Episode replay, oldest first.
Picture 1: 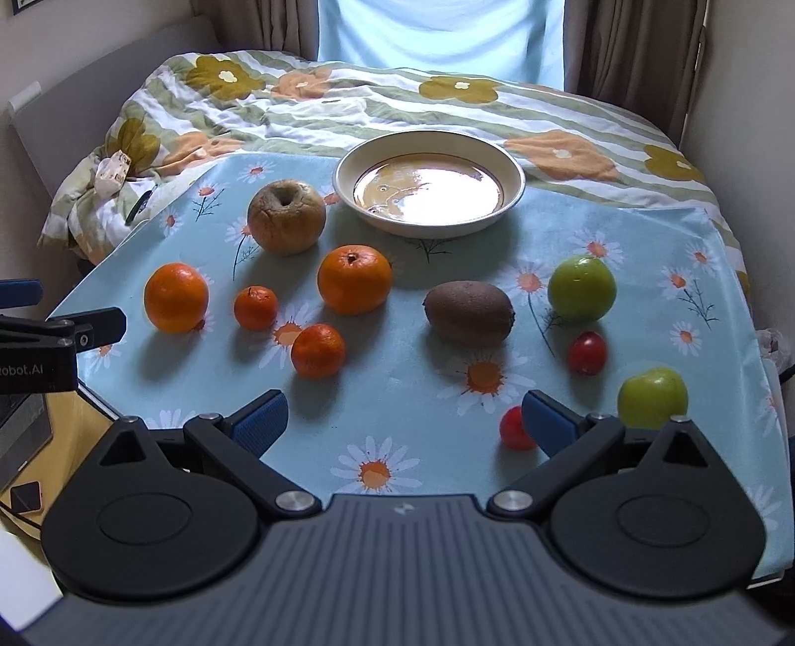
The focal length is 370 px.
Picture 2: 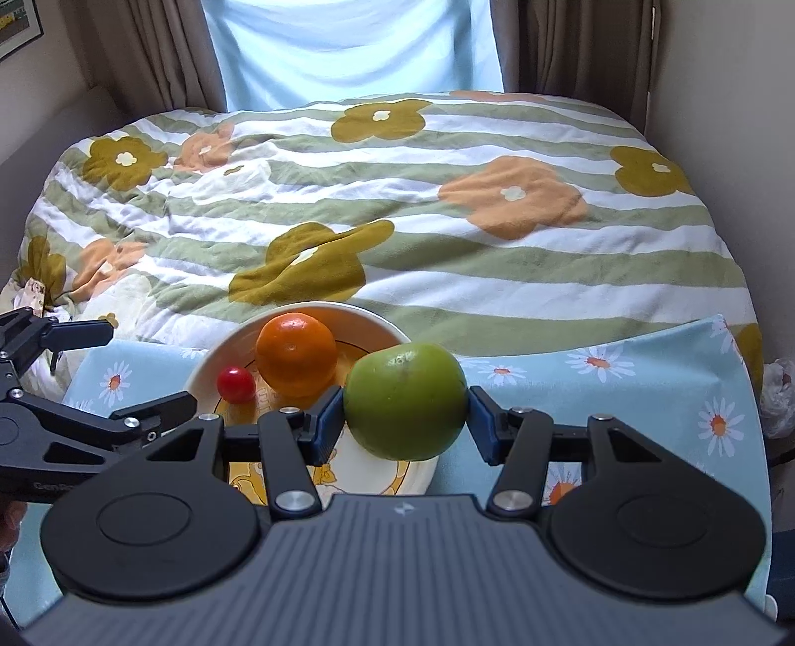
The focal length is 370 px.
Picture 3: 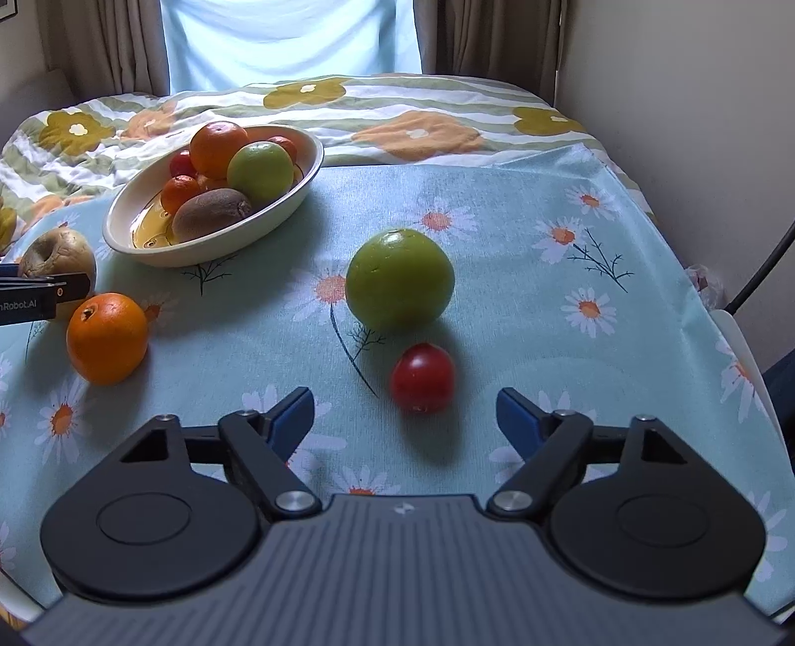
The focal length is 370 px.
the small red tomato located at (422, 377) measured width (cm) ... 2.9
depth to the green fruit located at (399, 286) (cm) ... 17.4
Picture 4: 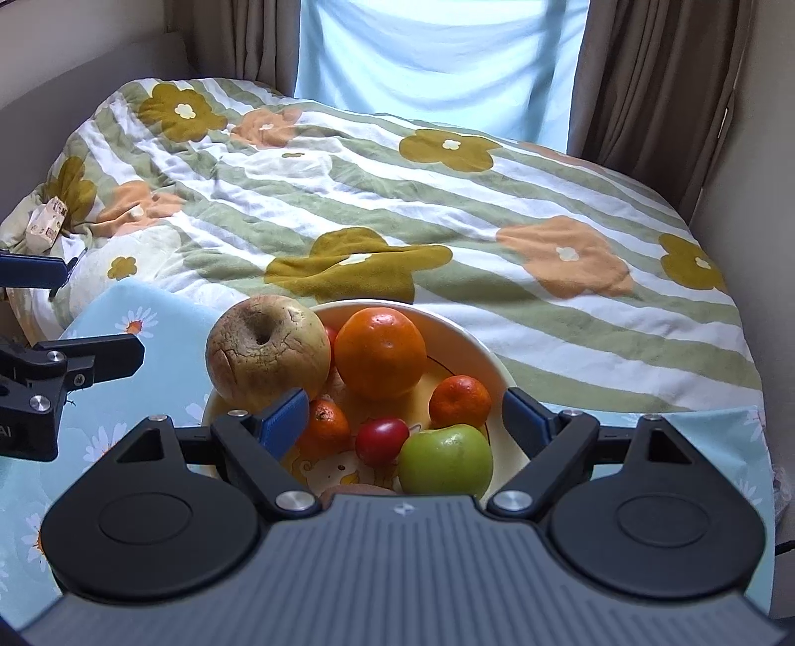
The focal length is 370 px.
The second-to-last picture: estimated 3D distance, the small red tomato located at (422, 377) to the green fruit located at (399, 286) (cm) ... 4.4
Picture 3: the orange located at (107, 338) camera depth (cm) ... 15.4
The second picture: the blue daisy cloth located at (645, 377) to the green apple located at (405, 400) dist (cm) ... 24.1
